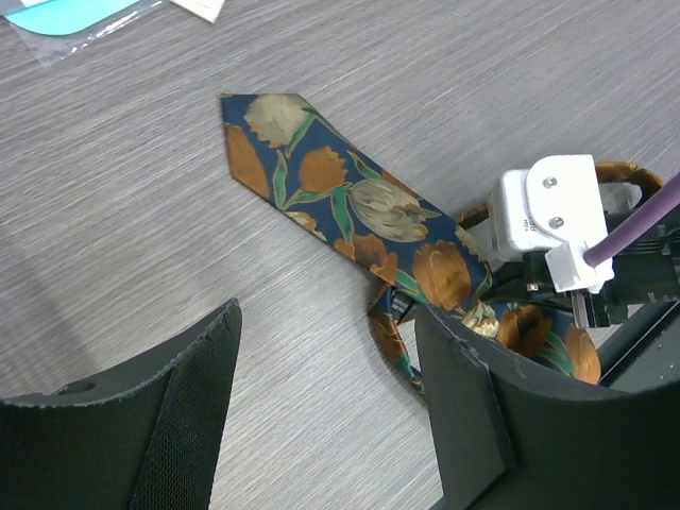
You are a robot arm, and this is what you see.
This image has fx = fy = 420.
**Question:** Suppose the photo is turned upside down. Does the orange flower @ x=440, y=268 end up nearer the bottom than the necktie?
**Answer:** no

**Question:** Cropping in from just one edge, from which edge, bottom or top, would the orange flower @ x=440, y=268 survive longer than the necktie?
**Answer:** top

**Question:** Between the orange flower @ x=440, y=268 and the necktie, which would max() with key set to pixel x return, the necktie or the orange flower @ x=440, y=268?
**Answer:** the orange flower

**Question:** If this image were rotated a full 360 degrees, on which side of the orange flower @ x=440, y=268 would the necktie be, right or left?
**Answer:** left

